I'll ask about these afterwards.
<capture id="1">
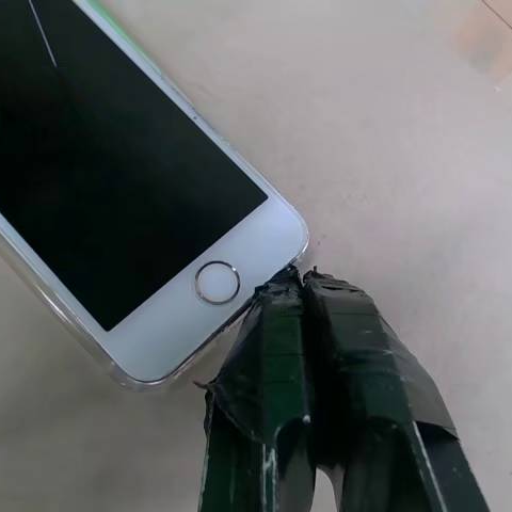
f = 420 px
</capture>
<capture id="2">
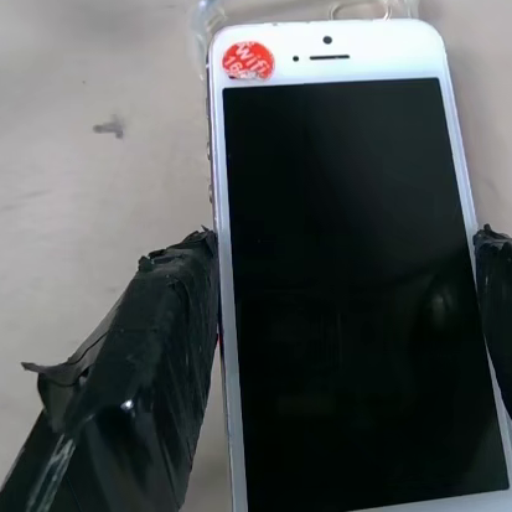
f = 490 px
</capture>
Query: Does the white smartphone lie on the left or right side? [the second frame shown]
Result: right
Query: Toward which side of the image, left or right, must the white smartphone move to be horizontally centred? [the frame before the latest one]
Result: right
